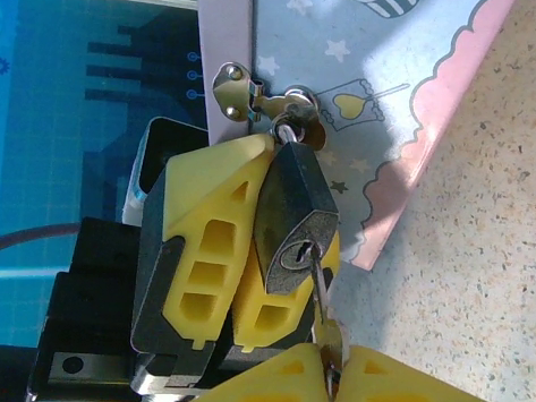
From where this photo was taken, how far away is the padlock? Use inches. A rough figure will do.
In camera coordinates, the padlock has a depth of 4 inches.
